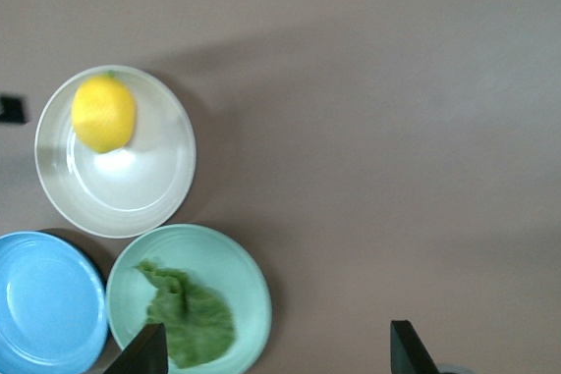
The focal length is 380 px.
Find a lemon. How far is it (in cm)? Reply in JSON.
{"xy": [102, 108], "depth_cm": 39.0}
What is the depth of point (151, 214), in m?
0.44
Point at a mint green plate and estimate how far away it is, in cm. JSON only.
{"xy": [198, 250], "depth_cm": 44.6}
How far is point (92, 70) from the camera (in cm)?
41.5
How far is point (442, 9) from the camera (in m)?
0.40
